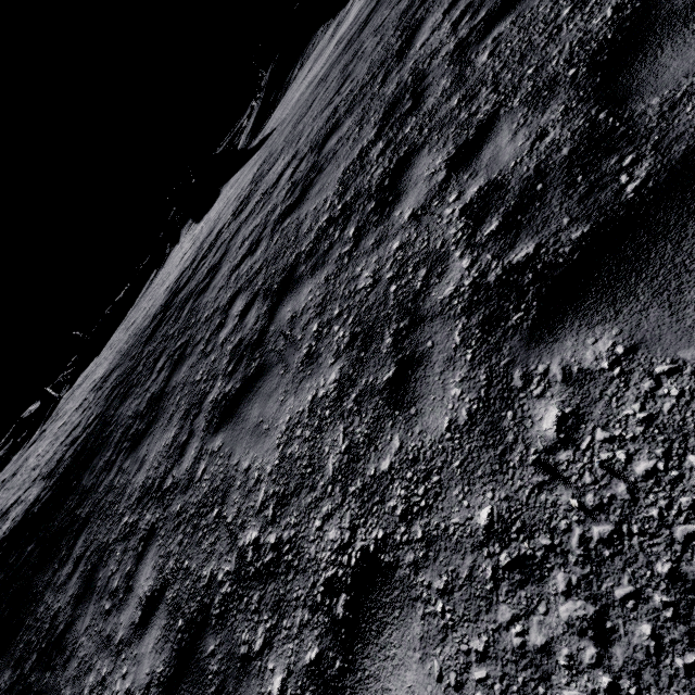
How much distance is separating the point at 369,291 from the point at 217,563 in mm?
2958

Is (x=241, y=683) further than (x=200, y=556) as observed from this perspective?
No

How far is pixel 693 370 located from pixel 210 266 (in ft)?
35.6

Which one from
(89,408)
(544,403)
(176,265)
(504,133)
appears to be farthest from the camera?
(176,265)

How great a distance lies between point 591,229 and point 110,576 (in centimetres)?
721

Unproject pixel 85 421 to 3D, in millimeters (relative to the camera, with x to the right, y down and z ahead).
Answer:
(-9958, 2825, 13195)

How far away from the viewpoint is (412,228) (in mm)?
3340

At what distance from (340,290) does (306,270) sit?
1.15 metres

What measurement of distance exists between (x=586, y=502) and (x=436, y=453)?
0.78 metres

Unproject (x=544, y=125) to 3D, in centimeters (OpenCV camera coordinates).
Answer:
(150, -170, 265)

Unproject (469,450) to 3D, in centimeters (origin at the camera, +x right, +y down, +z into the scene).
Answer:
(68, 57, 193)

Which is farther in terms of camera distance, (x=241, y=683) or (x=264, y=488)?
(x=264, y=488)

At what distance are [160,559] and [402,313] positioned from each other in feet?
13.7

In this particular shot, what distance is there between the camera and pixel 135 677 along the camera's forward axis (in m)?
3.51

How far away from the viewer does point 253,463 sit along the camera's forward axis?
11.7ft

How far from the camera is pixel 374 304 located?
128 inches

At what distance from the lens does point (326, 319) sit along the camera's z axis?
3779mm

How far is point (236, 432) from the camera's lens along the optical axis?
13.7 feet

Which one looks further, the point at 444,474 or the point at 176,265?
the point at 176,265

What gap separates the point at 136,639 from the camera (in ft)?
12.5

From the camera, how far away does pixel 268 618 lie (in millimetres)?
2508

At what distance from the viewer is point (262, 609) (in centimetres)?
259

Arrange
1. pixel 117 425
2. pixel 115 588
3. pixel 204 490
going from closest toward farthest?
pixel 204 490 < pixel 115 588 < pixel 117 425
